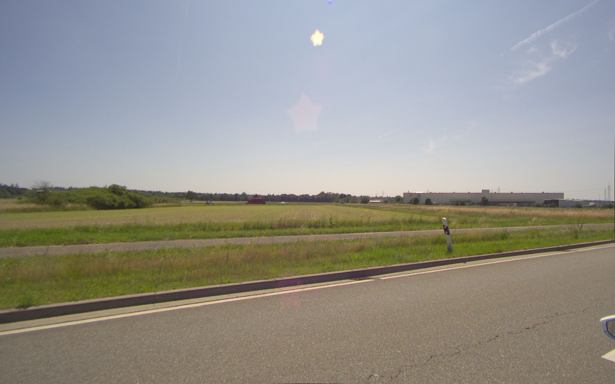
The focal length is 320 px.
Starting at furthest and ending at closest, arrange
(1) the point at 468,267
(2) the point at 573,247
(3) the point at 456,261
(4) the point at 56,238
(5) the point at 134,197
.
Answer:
1. (5) the point at 134,197
2. (2) the point at 573,247
3. (4) the point at 56,238
4. (3) the point at 456,261
5. (1) the point at 468,267

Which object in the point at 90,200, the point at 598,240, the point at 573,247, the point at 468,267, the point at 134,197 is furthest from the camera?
the point at 134,197

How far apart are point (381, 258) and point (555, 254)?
5.66 meters

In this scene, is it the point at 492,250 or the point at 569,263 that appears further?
the point at 492,250

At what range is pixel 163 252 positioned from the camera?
8.58 m

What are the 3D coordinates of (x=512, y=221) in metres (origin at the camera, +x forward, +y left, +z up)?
(23.41, -15.06, -1.91)

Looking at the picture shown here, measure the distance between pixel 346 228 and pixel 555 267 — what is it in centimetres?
899

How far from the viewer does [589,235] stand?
45.4 feet

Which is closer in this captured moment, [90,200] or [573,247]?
[573,247]

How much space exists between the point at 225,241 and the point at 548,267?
9.50 m

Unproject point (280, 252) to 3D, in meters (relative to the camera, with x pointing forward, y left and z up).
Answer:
(8.38, 0.78, -1.47)

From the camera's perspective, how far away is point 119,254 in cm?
835

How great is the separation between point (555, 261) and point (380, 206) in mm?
69799

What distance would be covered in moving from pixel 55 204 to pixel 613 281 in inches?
2524

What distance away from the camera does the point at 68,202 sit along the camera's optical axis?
5533 centimetres

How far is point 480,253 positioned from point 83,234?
13.0 m

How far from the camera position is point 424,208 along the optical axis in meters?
49.6

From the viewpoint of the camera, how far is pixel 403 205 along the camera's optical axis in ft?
210

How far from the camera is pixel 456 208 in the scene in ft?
145

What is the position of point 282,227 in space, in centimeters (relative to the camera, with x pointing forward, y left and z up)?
(1528, 131, -154)

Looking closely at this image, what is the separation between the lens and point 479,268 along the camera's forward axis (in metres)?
7.46

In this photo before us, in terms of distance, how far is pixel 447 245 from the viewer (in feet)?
30.4

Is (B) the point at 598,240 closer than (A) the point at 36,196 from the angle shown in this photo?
Yes
